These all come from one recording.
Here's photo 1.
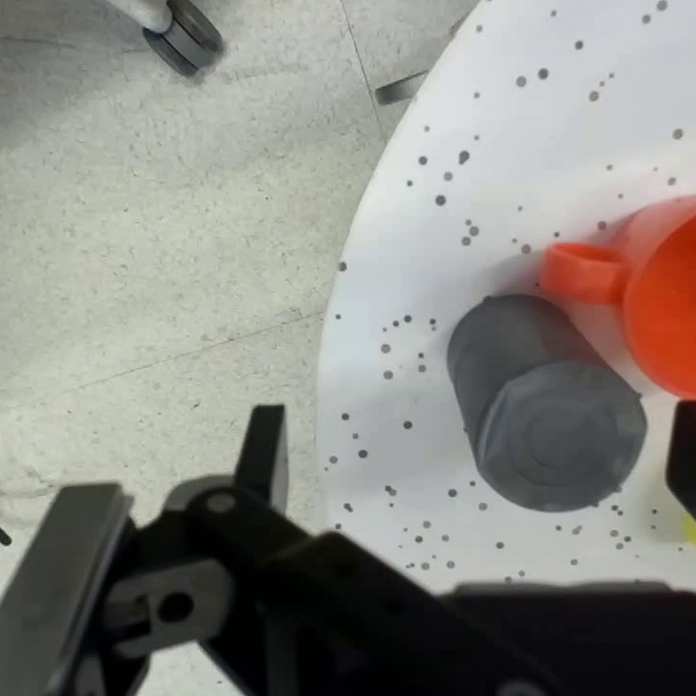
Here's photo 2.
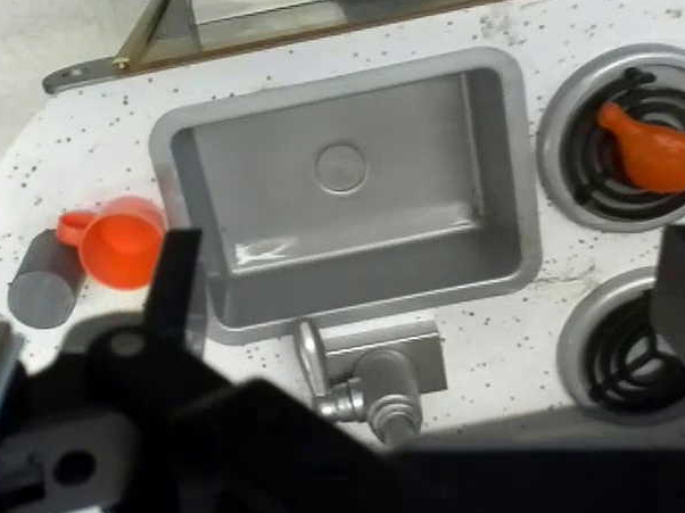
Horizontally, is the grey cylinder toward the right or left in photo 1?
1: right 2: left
1
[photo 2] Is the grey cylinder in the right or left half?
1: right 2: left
2
